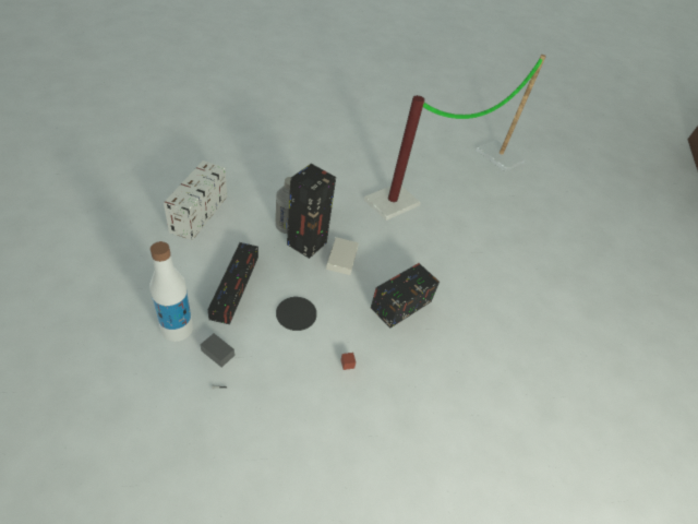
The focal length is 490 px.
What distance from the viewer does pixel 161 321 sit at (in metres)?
0.91

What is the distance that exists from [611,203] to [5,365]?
1.55 metres

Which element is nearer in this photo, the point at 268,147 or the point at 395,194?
the point at 395,194

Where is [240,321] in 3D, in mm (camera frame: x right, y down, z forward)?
(-222, 122, 1000)

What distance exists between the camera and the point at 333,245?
1.15 m

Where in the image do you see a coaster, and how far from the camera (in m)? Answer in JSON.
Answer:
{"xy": [296, 313], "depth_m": 1.026}

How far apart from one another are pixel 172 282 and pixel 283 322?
0.25m

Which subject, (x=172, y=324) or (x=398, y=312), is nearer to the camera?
(x=172, y=324)

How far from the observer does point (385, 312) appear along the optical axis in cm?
102.6

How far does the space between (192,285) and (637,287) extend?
1.07 meters

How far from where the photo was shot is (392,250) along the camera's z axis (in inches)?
47.12

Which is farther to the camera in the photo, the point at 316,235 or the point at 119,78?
the point at 119,78

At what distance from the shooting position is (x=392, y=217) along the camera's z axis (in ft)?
4.18

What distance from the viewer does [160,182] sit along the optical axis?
1.25 metres

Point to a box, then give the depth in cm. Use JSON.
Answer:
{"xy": [233, 284], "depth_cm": 101.5}

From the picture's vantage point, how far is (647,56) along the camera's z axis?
7.505 ft

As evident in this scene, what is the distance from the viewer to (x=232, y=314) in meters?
1.00

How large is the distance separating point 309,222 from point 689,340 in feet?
3.01

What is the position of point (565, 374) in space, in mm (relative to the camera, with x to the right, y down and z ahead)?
(451, 235, 1018)
